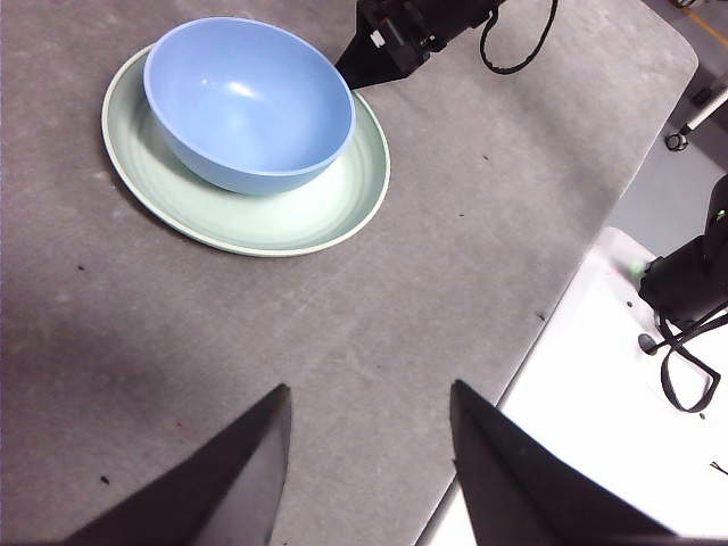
**Question:** Depth of the bowl located at (245,96) from the viewer?
(A) 74.0 centimeters (B) 40.2 centimeters
**Answer:** B

**Question:** What is the depth value of the worktop located at (455,251)?
(A) 42.2 centimeters (B) 10.9 centimeters (C) 21.4 centimeters (D) 5.5 centimeters
**Answer:** A

**Question:** Find the distance between the spot at pixel (9,503) and the camera.
(A) 24.5 centimeters (B) 11.2 centimeters
**Answer:** A

**Question:** Is the spot at pixel (42,445) located more distant from the camera compared to the spot at pixel (553,295)?
(A) Yes (B) No
**Answer:** B

**Question:** What depth would a depth sensor at the camera report for the spot at pixel (628,249)?
(A) 107.0 centimeters (B) 73.3 centimeters (C) 34.4 centimeters (D) 50.2 centimeters
**Answer:** D

